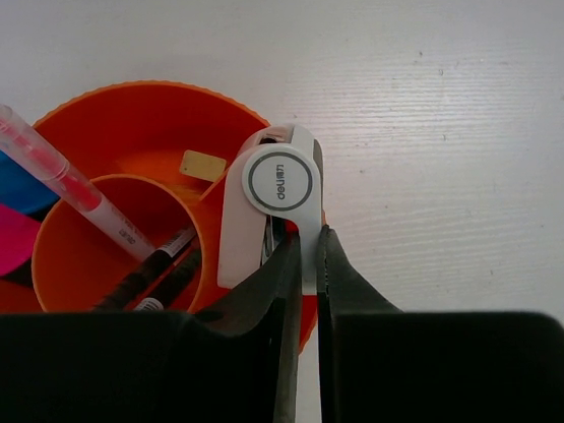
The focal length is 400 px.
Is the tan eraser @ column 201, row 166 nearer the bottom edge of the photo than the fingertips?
no
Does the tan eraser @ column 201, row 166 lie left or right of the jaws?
left
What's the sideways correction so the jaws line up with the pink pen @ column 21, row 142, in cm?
left 8.0 cm
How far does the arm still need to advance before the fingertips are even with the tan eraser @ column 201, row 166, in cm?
5.7 cm
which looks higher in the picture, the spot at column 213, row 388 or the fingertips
the fingertips
